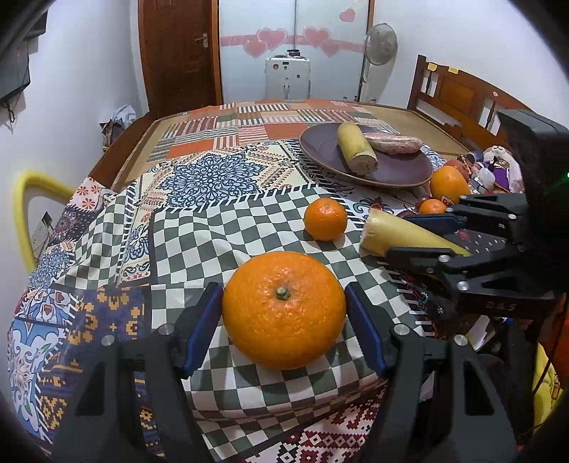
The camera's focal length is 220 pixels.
<question>Based on this photo, what's the distance between the small orange seen at <324, 216> and the dark round plate seen at <398, 171>? Tell me briefly.</question>
<answer>Around 0.168 metres.</answer>
<question>Distance of the small orange seen at <324, 216> from the lens? Tell me briefly.</question>
<answer>Estimated at 0.170 metres.</answer>
<question>How far should the jaws open to grab the small orange seen at <324, 216>? Tell me briefly.</question>
<answer>0.036 metres, roughly.</answer>
